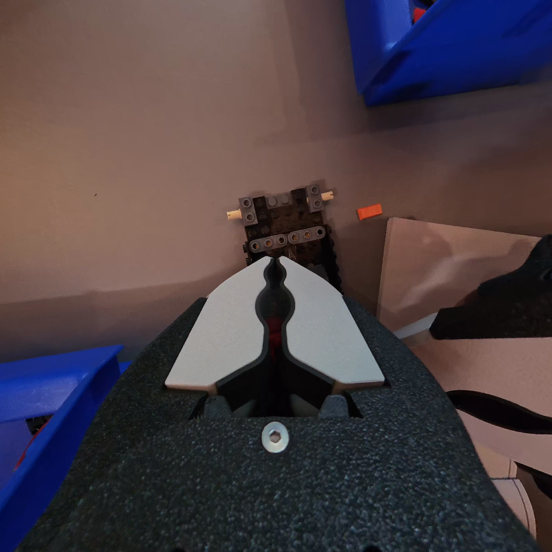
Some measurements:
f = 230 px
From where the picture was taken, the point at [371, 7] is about 10.2 centimeters away.
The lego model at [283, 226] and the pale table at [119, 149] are 10.6 centimeters apart.
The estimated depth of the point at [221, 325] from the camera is 8.3 centimeters.
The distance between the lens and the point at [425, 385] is 6.3 centimeters.
